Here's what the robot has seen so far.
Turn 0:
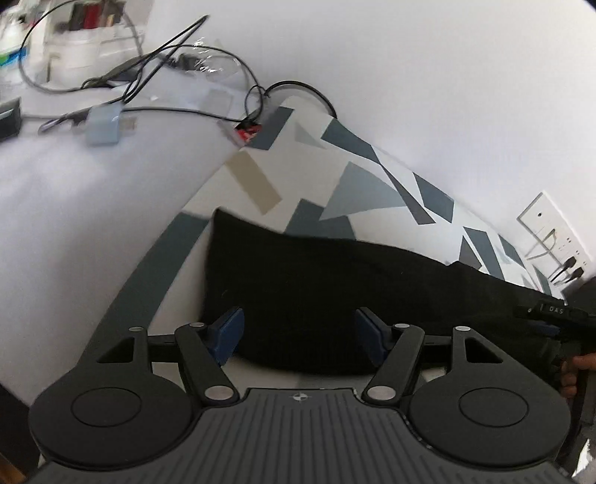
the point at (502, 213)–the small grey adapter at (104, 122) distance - 704 mm
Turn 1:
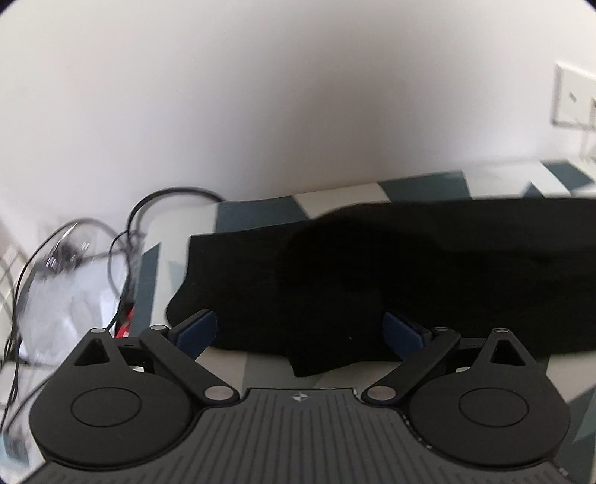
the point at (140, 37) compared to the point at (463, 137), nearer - the point at (140, 37)
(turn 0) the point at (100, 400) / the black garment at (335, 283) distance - 192 mm
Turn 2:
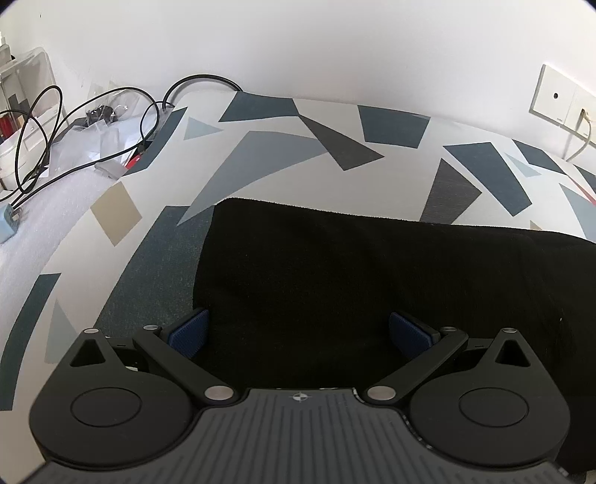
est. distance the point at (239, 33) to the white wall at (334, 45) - 138 mm
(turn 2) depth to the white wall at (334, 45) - 307 mm
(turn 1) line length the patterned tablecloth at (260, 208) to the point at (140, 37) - 228 mm
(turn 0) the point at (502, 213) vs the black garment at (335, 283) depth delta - 278 mm
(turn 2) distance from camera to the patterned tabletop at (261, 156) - 275 mm
